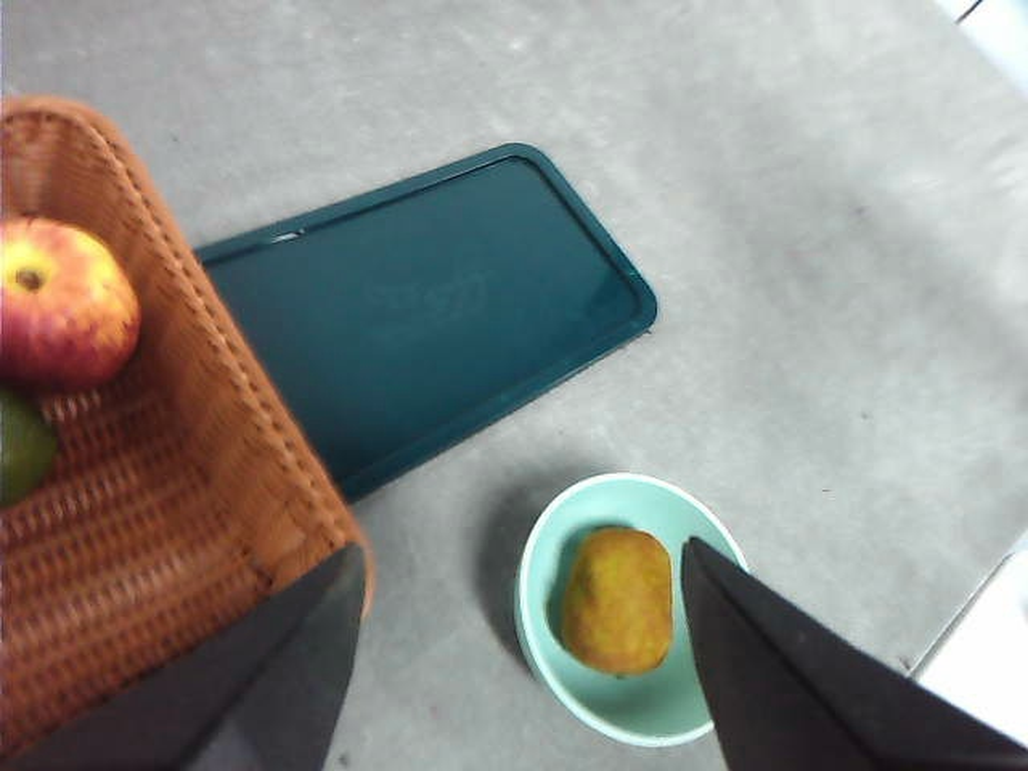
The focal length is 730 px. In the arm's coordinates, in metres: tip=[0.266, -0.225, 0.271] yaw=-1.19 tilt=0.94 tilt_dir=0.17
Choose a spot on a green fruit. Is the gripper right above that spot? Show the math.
Green fruit: pixel (26, 437)
Spot straight below the gripper: (381, 737)
Gap right in the image ≈ -0.153 m
Gap up in the image ≈ 0.095 m
Image right, in the arm's axes = (cos(yaw), sin(yaw)) = (cos(-1.19), sin(-1.19)) = (0.372, -0.928)
Image up, in the arm's axes = (-sin(yaw), cos(yaw)) = (0.928, 0.372)
Move = gap right × image right + gap up × image up = -0.153 × (0.372, -0.928) + 0.095 × (0.928, 0.372) = (0.031, 0.177) m
New position = tip + move = (0.266, -0.225) + (0.031, 0.177) = (0.297, -0.048) m
Length of the move = √(0.031² + 0.177²) = 0.180 m
Lined up (within 0.02 m)? 0.180 ≥ 0.02, so no
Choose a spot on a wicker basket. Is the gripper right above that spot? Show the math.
Wicker basket: pixel (187, 501)
Spot straight below the gripper: (381, 737)
Gap right in the image ≈ -0.099 m
Gap up in the image ≈ 0.092 m
Image right, in the arm's axes = (cos(yaw), sin(yaw)) = (cos(-1.19), sin(-1.19)) = (0.372, -0.928)
Image up, in the arm's axes = (-sin(yaw), cos(yaw)) = (0.928, 0.372)
Move = gap right × image right + gap up × image up = -0.099 × (0.372, -0.928) + 0.092 × (0.928, 0.372) = (0.049, 0.126) m
New position = tip + move = (0.266, -0.225) + (0.049, 0.126) = (0.315, -0.099) m
Length of the move = √(0.049² + 0.126²) = 0.135 m
Lined up (within 0.02 m)? 0.135 ≥ 0.02, so no
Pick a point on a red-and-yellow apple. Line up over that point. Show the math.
Red-and-yellow apple: pixel (69, 305)
Spot straight below the gripper: (381, 737)
Gap right in the image ≈ -0.146 m
Gap up in the image ≈ 0.142 m
Image right, in the arm's axes = (cos(yaw), sin(yaw)) = (cos(-1.19), sin(-1.19)) = (0.372, -0.928)
Image up, in the arm's axes = (-sin(yaw), cos(yaw)) = (0.928, 0.372)
Move = gap right × image right + gap up × image up = -0.146 × (0.372, -0.928) + 0.142 × (0.928, 0.372) = (0.077, 0.188) m
New position = tip + move = (0.266, -0.225) + (0.077, 0.188) = (0.343, -0.037) m
Length of the move = √(0.077² + 0.188²) = 0.203 m
Lined up before the move (within 0.02 m)? 0.203 ≥ 0.02, so no
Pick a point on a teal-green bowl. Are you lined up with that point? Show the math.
Teal-green bowl: pixel (654, 707)
Spot straight below the gripper: (381, 737)
Gap right in the image ≈ 0.125 m
Gap up in the image ≈ 0.014 m
Image right, in the arm's axes = (cos(yaw), sin(yaw)) = (cos(-1.19), sin(-1.19)) = (0.372, -0.928)
Image up, in the arm's axes = (-sin(yaw), cos(yaw)) = (0.928, 0.372)
Move = gap right × image right + gap up × image up = 0.125 × (0.372, -0.928) + 0.014 × (0.928, 0.372) = (0.059, -0.111) m
New position = tip + move = (0.266, -0.225) + (0.059, -0.111) = (0.325, -0.336) m
Length of the move = √(0.059² + (-0.111)²) = 0.126 m
Lined up (within 0.02 m)? 0.126 ≥ 0.02, so no
